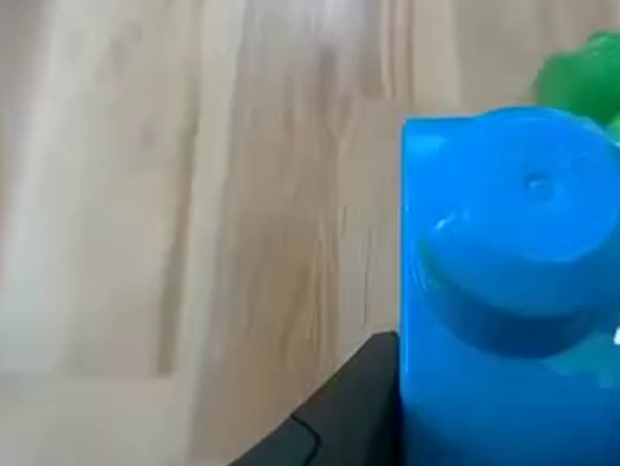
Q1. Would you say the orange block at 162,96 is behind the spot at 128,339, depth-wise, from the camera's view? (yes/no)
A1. Can't see any orange block

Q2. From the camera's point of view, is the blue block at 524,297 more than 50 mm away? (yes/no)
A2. Yes

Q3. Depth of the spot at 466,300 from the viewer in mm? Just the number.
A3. 76

